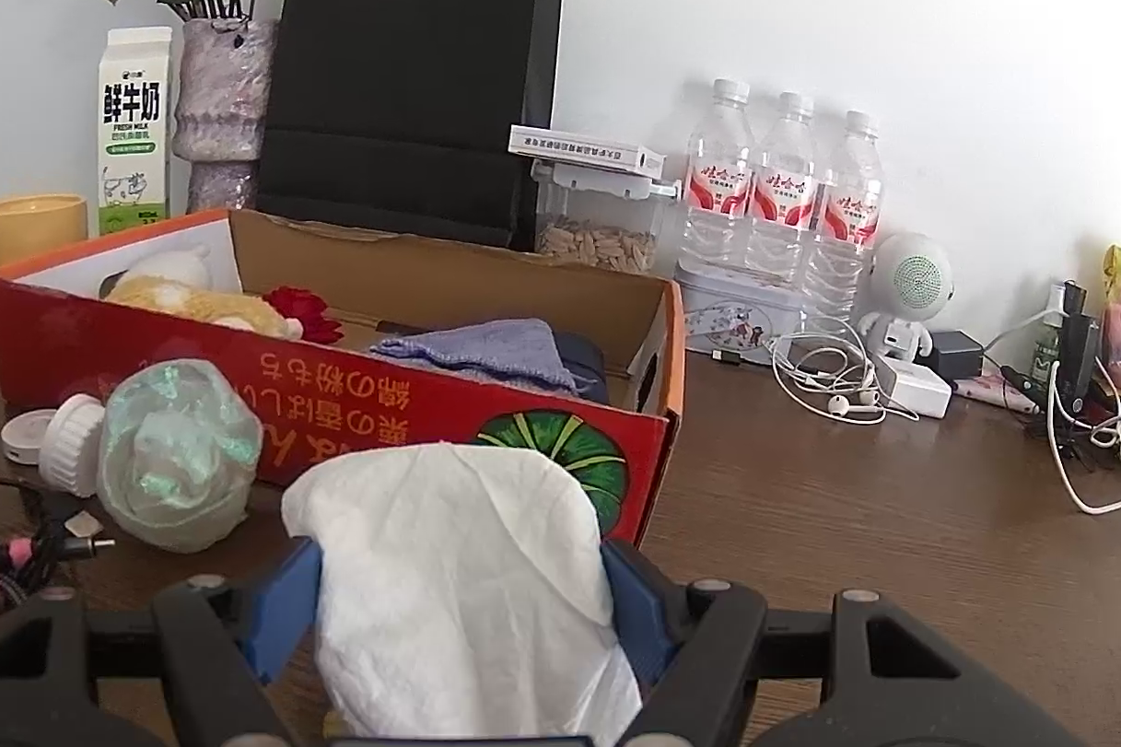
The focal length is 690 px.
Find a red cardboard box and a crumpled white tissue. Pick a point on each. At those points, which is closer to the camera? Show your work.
Red cardboard box: at (366, 393), depth ≈ 23.8 cm
Crumpled white tissue: at (449, 527), depth ≈ 14.2 cm
Compare the depths: 14.2 < 23.8
Answer: crumpled white tissue
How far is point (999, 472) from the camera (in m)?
0.37
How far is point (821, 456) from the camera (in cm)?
36.9
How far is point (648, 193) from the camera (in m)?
0.50
